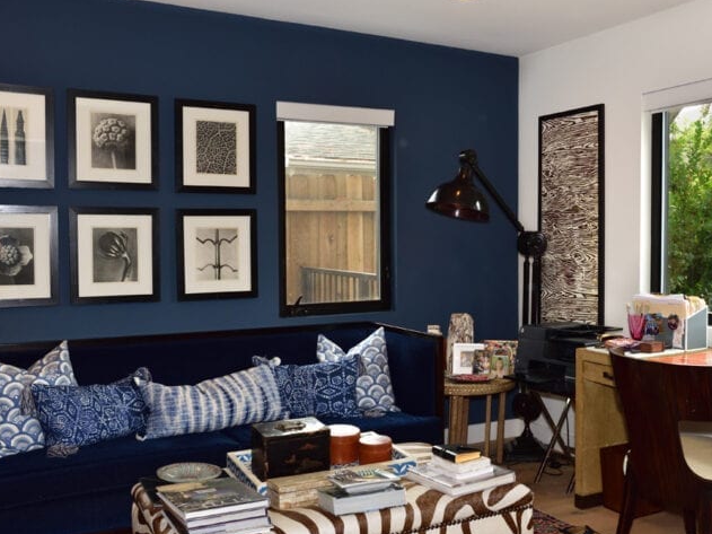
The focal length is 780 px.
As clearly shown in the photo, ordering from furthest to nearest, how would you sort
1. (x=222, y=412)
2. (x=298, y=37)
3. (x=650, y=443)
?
(x=298, y=37) > (x=222, y=412) > (x=650, y=443)

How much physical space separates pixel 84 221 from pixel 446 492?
7.39 feet

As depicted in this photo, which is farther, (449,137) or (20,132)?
(449,137)

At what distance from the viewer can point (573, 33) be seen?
4364 mm

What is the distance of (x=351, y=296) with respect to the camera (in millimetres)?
4541

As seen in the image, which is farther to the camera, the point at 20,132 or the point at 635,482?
the point at 20,132

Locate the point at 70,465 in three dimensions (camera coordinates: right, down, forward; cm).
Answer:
(-110, 77, 310)

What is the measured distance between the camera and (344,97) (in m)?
4.44

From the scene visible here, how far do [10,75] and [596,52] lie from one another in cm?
303

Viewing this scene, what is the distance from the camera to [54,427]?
3.22m

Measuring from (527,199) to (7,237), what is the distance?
2988 millimetres

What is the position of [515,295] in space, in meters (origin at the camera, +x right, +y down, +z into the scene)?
(1.04, 0.18, 5.04)

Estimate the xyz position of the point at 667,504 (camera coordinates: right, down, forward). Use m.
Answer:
(1.12, 0.85, 2.72)

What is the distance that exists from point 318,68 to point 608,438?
2.50m

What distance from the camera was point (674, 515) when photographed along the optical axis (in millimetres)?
3528

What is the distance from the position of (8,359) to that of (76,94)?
126 centimetres

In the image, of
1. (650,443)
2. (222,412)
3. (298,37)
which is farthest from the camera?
(298,37)

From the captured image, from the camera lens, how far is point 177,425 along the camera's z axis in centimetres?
345

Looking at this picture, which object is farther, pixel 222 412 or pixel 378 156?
pixel 378 156

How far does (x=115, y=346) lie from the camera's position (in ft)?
12.1

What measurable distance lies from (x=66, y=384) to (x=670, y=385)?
2.46 meters

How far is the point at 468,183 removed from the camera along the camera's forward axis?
161 inches

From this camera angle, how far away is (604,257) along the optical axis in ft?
14.2
